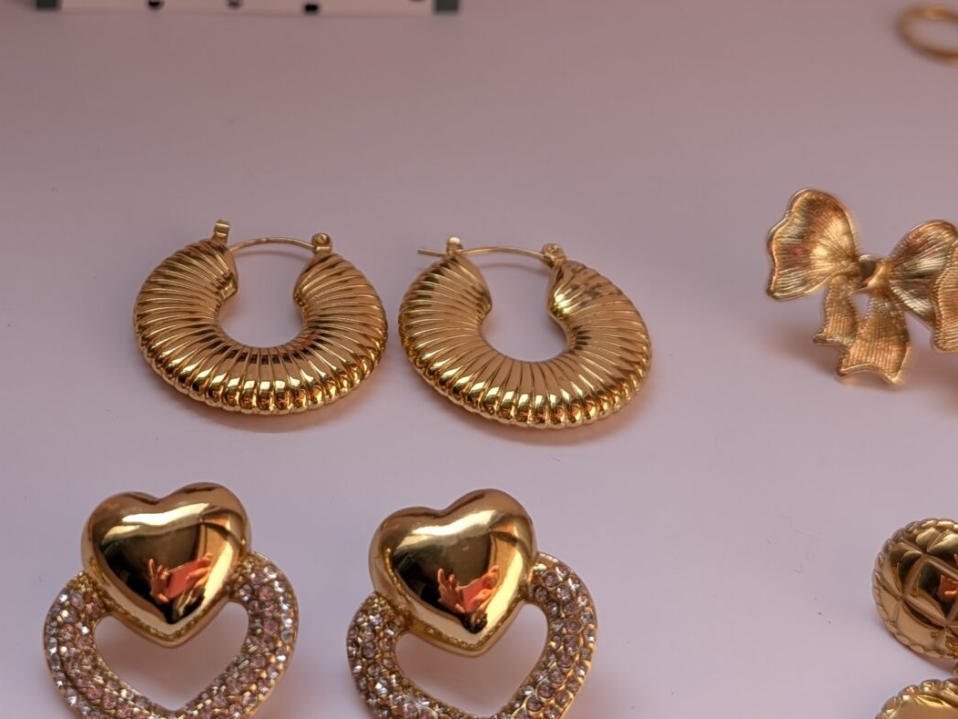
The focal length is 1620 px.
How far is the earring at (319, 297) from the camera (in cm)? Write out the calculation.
Endpoints: (134, 317), (386, 317)
Actual span: about 3.0 cm
Span in the image = 386 - 134 = 252 px
Distance = focal length * actual span / span in the image = 1620 * 3.0 / 252 = 19.3 cm
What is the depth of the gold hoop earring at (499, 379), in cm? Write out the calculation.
Endpoints: (399, 333), (649, 333)
Actual span: about 3.4 cm
Span in the image = 649 - 399 = 250 px
Distance = focal length * actual span / span in the image = 1620 * 3.4 / 250 = 22.0 cm
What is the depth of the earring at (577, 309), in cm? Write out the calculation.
Endpoints: (399, 333), (649, 333)
Actual span: about 3.4 cm
Span in the image = 649 - 399 = 250 px
Distance = focal length * actual span / span in the image = 1620 * 3.4 / 250 = 22.0 cm
